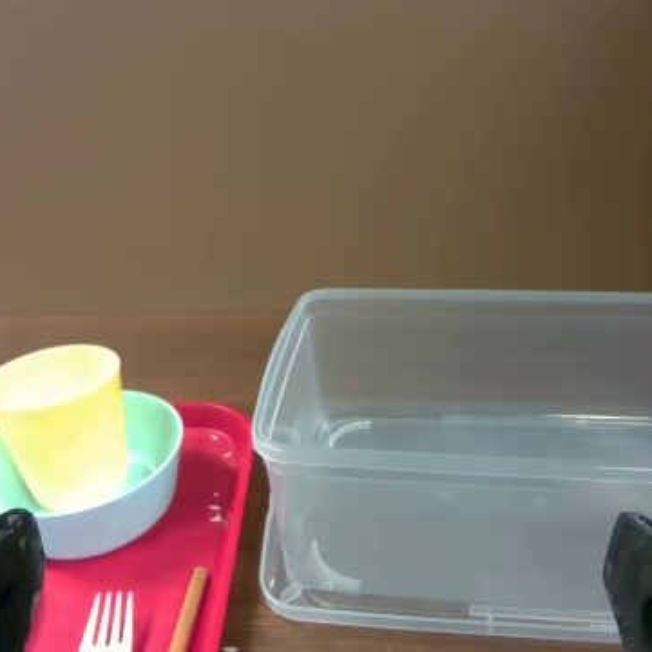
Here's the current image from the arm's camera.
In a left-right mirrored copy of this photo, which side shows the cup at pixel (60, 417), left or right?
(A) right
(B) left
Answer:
(A) right
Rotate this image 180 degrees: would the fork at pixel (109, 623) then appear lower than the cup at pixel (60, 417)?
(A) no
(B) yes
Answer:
(A) no
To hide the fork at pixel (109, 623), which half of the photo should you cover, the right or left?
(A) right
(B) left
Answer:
(B) left
